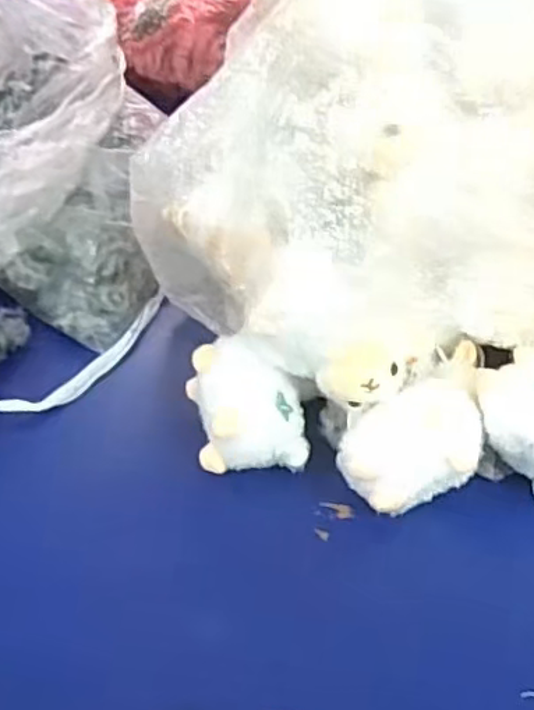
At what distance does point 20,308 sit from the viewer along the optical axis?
57.0 centimetres

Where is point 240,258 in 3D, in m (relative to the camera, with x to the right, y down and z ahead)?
(-0.014, -0.056, 0.469)

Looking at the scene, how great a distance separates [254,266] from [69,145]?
0.207 meters

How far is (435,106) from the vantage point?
1.398 feet

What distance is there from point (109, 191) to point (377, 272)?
26.1 centimetres

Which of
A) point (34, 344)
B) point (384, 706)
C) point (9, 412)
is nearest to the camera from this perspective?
point (384, 706)

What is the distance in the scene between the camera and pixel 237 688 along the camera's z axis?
0.401m

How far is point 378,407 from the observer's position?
1.517 feet

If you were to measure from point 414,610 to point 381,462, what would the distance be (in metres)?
0.085

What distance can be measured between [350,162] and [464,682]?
0.286 meters

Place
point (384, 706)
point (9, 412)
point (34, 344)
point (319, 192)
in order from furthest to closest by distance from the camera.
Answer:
point (34, 344) → point (9, 412) → point (319, 192) → point (384, 706)

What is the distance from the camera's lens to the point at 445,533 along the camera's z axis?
1.489 ft

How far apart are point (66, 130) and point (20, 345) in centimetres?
16.0

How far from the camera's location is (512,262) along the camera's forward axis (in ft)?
1.283

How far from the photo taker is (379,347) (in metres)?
0.445

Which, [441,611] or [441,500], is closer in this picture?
[441,611]

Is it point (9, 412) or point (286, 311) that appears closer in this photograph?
point (286, 311)

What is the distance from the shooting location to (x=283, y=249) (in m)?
0.431

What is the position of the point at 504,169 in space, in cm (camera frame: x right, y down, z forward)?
(12.5, -9.7, 41.2)

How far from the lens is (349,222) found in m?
0.431

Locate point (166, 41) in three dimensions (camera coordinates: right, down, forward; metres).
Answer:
(-0.102, -0.325, 0.856)

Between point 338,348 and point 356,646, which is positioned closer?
point 356,646

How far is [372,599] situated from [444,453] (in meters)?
0.093
